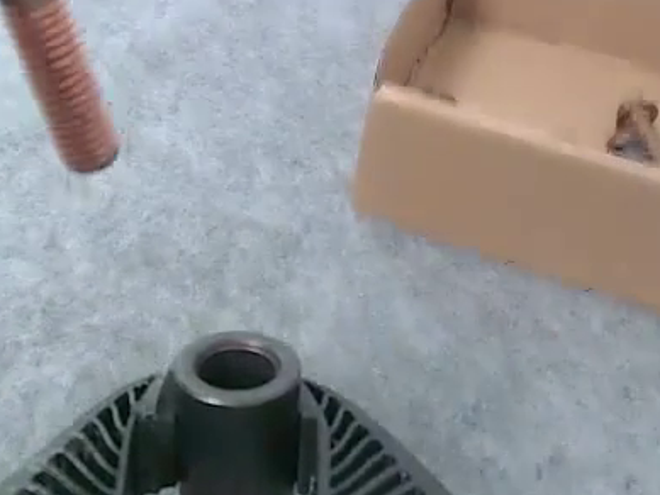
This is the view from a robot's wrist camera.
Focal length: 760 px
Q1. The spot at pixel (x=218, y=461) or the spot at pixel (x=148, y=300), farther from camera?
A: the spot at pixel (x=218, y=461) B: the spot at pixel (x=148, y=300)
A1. B

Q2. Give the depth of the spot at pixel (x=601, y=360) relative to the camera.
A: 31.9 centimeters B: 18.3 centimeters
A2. A

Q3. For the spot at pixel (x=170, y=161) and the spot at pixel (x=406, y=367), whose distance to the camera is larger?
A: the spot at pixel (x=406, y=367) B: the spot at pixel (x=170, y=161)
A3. B

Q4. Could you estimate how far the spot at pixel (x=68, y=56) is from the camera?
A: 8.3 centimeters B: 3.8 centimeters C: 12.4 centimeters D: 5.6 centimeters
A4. C

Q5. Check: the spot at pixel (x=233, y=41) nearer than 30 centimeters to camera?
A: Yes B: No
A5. B

